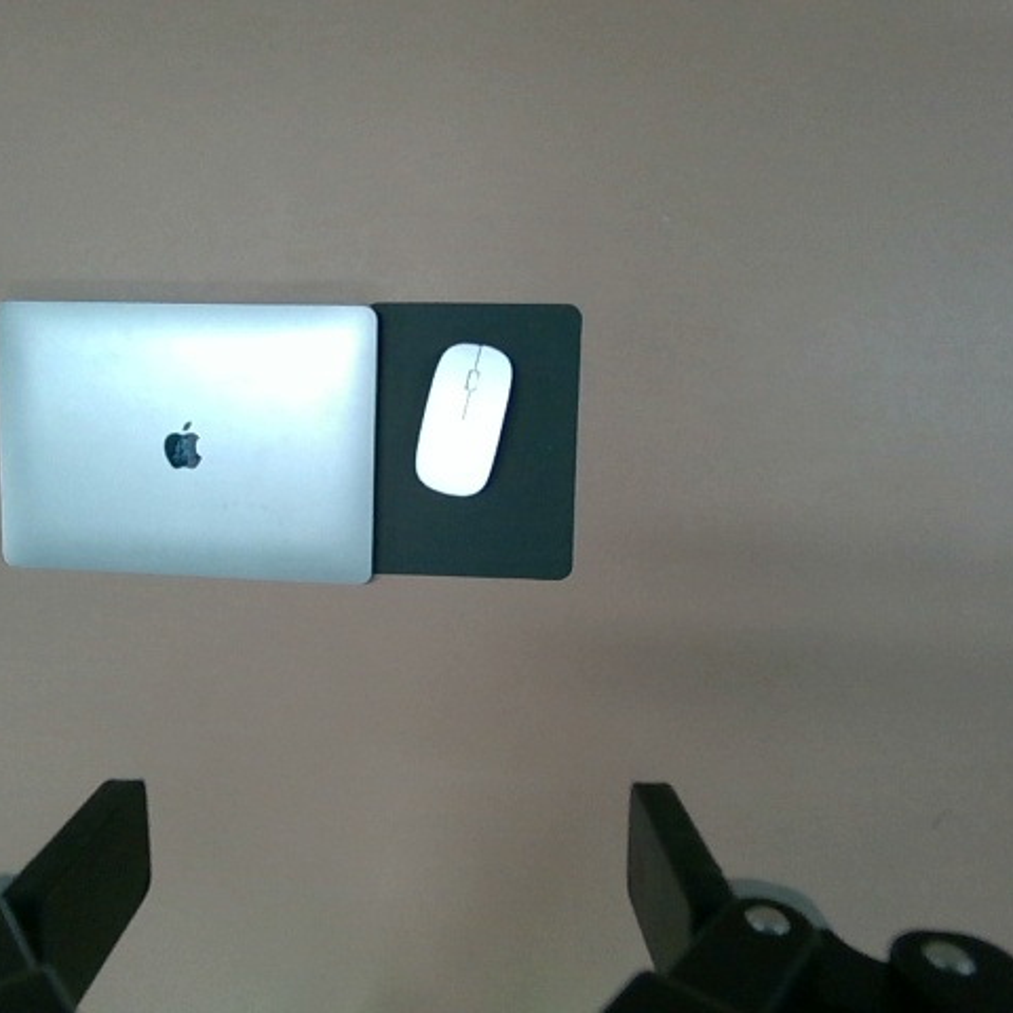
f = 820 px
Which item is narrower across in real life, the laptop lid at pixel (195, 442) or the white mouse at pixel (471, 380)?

The white mouse

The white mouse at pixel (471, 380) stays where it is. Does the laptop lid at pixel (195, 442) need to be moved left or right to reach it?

Right

